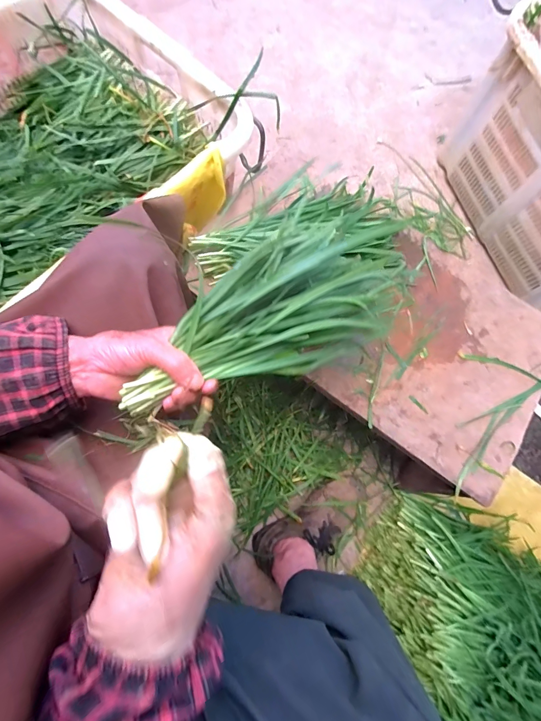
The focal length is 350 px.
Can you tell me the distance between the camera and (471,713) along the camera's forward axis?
0.513 m

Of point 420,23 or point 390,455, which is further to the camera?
point 420,23

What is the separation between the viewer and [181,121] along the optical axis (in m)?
0.634

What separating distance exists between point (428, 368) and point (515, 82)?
2.232ft

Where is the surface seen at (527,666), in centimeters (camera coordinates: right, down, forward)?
(39.8, 47.4, 54.2)

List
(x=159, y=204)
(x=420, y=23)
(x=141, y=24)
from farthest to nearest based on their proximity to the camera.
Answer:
1. (x=420, y=23)
2. (x=141, y=24)
3. (x=159, y=204)

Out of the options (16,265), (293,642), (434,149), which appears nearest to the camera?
(293,642)

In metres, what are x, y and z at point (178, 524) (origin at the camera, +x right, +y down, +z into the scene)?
(-0.058, 0.105, 0.223)

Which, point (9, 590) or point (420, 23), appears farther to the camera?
point (420, 23)

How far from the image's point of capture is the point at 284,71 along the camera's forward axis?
1.077m

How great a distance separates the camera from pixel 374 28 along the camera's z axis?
1.186 metres

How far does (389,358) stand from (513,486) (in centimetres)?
55.2

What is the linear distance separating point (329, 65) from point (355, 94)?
131mm

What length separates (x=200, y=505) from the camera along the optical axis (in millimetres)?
217

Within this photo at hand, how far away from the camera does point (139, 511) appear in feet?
0.691

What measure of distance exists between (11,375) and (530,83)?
1053 millimetres

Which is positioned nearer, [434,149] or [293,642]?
[293,642]

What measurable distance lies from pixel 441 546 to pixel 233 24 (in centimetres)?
159.7

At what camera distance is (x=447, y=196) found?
3.405 ft

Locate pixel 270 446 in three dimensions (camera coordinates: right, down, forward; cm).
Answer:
(0.1, 18.3, 74.5)

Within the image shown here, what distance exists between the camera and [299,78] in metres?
1.094

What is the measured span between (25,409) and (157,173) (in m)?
0.498

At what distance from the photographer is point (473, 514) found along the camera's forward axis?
0.814 metres
